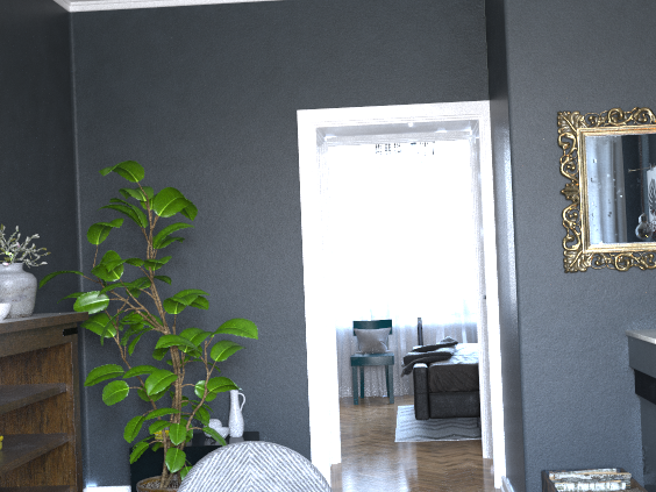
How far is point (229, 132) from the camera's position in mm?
6208

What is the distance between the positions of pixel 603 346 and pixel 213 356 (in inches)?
74.9

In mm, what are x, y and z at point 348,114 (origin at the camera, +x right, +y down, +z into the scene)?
(121, -778, 6114)

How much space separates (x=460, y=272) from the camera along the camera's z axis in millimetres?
10558

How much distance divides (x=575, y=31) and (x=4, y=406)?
3084 mm

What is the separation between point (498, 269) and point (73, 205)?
8.37ft

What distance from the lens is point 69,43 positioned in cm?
627

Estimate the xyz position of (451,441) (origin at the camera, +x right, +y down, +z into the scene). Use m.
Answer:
(0.93, 1.46, 7.69)

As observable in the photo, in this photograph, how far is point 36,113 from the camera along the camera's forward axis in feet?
18.6

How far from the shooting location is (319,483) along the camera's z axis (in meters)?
2.99

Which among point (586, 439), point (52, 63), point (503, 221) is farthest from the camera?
point (52, 63)

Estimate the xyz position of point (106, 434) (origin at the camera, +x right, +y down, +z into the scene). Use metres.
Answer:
(-1.33, 1.13, 6.23)

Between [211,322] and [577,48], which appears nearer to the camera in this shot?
[577,48]

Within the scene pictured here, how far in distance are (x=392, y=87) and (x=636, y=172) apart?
1766mm

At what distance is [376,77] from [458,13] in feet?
2.03

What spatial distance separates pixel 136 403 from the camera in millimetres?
6216

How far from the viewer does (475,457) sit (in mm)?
7001

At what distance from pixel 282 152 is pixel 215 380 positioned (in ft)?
5.62

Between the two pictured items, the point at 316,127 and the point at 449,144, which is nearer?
the point at 316,127

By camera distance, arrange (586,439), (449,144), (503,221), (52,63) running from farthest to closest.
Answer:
(449,144) → (52,63) → (503,221) → (586,439)

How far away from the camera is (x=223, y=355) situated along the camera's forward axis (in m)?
5.14

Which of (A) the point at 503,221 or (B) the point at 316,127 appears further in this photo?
(B) the point at 316,127

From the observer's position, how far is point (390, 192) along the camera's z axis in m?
10.6
